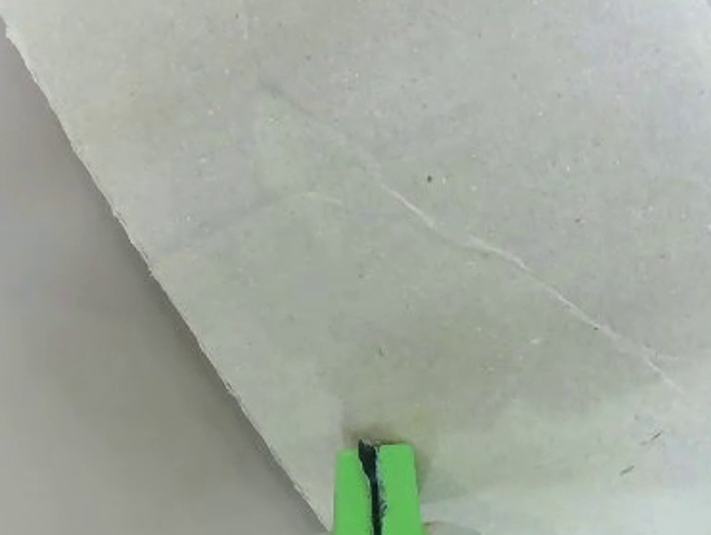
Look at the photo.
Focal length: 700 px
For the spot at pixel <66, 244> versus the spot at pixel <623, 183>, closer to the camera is the spot at pixel <623, 183>.
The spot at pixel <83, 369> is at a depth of 20.6 centimetres.
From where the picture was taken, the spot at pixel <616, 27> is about 9.8 centimetres away.
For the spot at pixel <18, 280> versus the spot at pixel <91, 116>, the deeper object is the spot at pixel <18, 280>.
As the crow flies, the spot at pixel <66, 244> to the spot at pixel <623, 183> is 15.5 centimetres.
